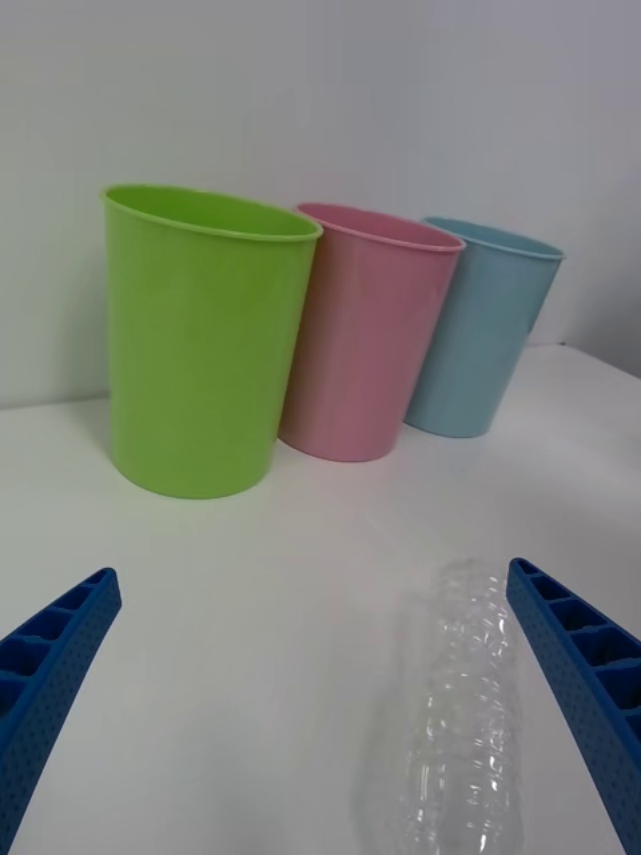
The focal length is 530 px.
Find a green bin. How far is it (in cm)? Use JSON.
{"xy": [200, 339], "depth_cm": 37.4}
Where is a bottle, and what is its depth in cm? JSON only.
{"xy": [461, 722], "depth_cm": 29.1}
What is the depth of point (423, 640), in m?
0.361
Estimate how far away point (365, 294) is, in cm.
45.3
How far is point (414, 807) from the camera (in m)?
0.250
